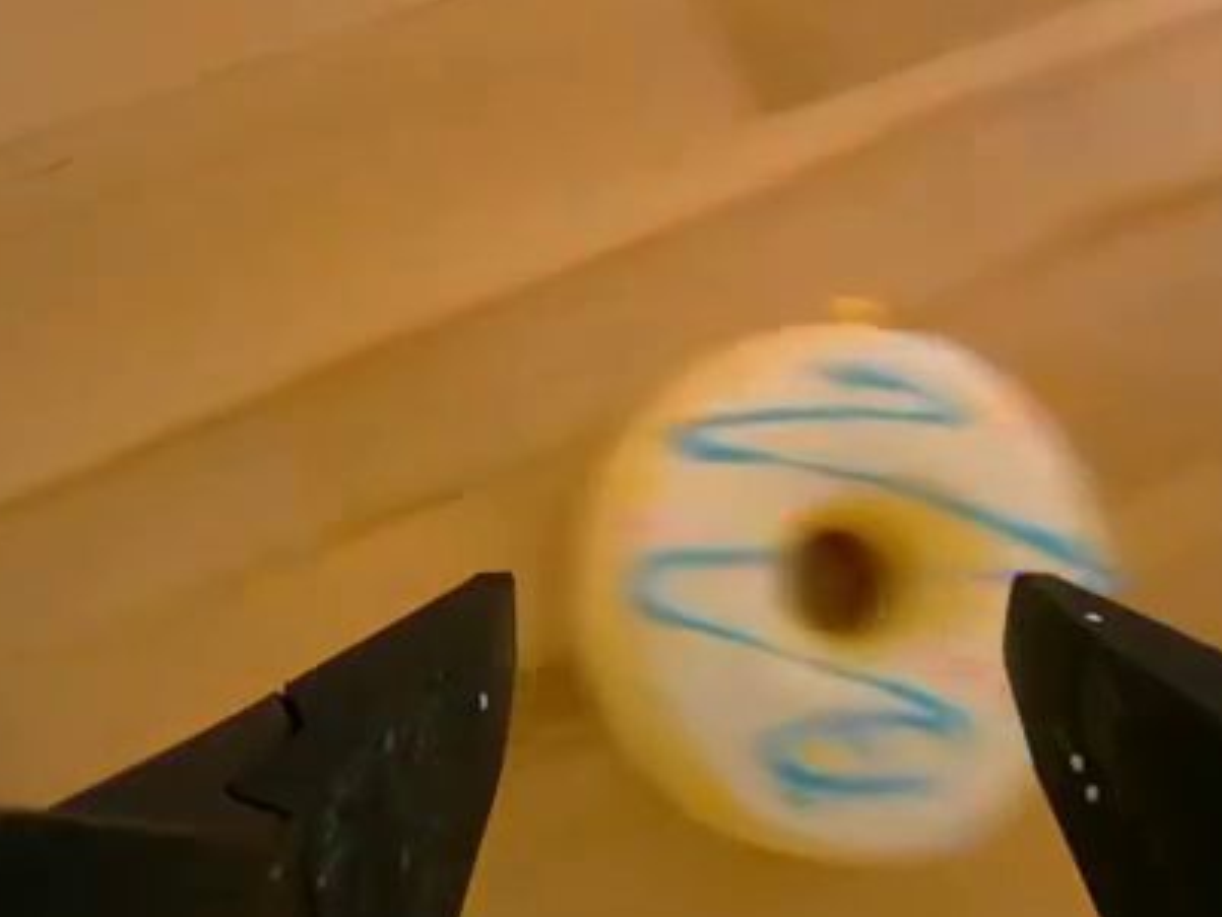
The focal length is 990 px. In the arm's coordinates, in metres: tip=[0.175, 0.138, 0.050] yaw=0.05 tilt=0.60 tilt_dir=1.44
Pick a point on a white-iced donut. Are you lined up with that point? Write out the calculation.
White-iced donut: pixel (848, 449)
Spot straight below the gripper: (685, 633)
Offset right in the picture ≈ 0.026 m
Offset up in the picture ≈ 0.028 m
Picture right, in the arm's axes = (cos(yaw), sin(yaw)) = (cos(0.05), sin(0.05)) = (0.999, 0.050)
Picture up, in the arm's axes = (-sin(yaw), cos(yaw)) = (-0.050, 0.999)
Move = offset right × picture right + offset up × picture up = 0.026 × (0.999, 0.050) + 0.028 × (-0.050, 0.999) = (0.025, 0.029) m
Goal = tip + move = (0.175, 0.138) + (0.025, 0.029) = (0.200, 0.167) m
Length of the move = √(0.025² + 0.029²) = 0.038 m
Lined up (within 0.02 m)? 0.038 ≥ 0.02, so no
